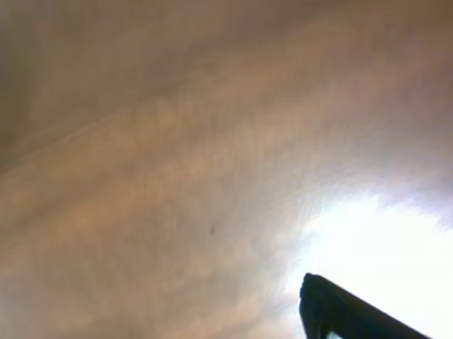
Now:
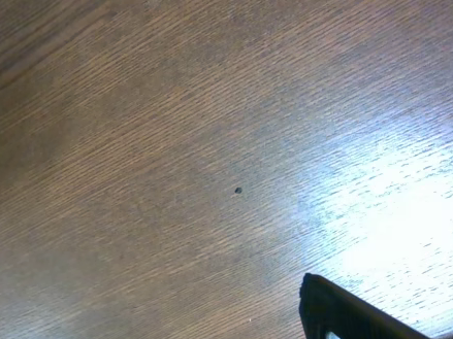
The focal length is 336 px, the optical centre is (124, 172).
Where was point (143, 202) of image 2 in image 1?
[148, 234]
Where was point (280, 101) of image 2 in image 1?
[241, 170]
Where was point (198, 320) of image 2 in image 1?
[184, 327]
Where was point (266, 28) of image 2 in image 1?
[232, 124]
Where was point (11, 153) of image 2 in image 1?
[58, 194]
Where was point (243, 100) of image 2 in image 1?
[217, 168]
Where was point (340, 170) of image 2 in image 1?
[282, 218]
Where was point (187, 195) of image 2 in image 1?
[178, 231]
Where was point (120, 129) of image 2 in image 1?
[134, 183]
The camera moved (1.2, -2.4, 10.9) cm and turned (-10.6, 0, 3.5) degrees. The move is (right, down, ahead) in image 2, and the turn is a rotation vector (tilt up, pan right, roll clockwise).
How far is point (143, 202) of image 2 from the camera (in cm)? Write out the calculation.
In image 1: (148, 234)
Lens distortion: small
Corrected for the turn = (148, 234) rotated by (10.6, 0, -3.5) degrees = (149, 170)
Parallax in y = 170 − 202 = -32 px
Pixels from centre = 170 − 172 = -2 px
Depth = (focal length × move down − pixels from centre × move ahead) ÷ parallax = (336 × (-2.4) − (-2) × 10.9) ÷ (-32) = (-806.4 − (-21.8)) ÷ (-32) = -784.6 ÷ (-32) = 24.5 cm
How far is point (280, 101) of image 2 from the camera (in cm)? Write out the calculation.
In image 1: (241, 170)
Lens distortion: small
Corrected for the turn = (241, 170) rotated by (10.6, 0, -3.5) degrees = (241, 100)
Parallax in x = 241 − 280 = -39 px
Pixels from centre = 241 − 124 = 117 px
Depth = (focal length × move right − pixels from centre × move ahead) ÷ parallax = (336 × 1.2 − 117 × 10.9) ÷ (-39) = (403.2 − 1275.3) ÷ (-39) = -872.1 ÷ (-39) = 22.4 cm
